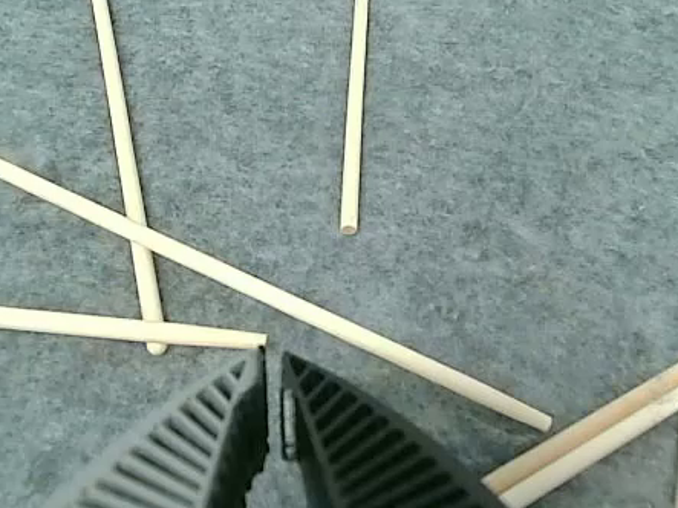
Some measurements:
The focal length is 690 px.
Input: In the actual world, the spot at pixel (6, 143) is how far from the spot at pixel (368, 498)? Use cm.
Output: 18 centimeters
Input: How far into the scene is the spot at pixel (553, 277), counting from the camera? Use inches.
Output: 9 inches
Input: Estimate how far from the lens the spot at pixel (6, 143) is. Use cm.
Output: 22 centimeters
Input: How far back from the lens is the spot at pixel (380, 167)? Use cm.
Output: 24 centimeters
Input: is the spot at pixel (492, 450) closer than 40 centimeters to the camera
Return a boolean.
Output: true
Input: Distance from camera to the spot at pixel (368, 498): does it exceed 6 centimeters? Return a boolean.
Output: true
